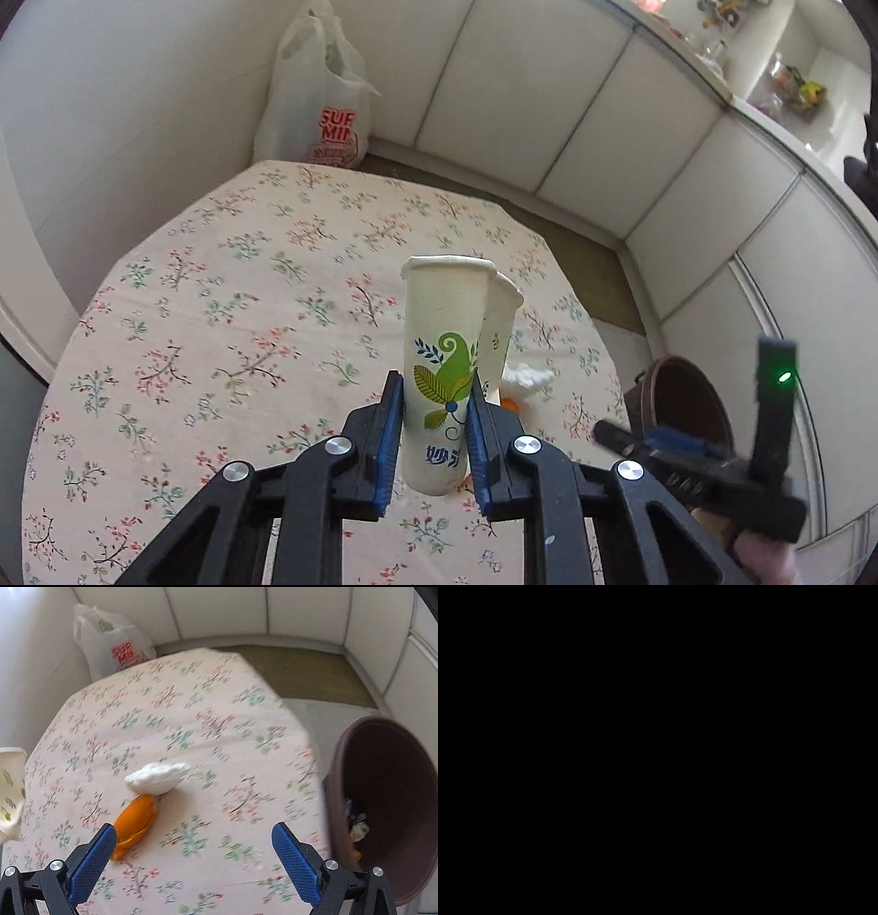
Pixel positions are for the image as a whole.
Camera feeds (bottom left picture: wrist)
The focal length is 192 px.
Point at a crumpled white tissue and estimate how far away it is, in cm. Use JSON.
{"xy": [158, 777], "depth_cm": 19.6}
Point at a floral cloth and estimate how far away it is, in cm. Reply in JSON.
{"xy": [195, 718], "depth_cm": 26.7}
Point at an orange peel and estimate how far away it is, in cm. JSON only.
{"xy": [136, 821], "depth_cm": 19.7}
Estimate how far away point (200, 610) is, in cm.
59.0
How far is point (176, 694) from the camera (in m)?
0.302
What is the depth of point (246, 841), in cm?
18.3
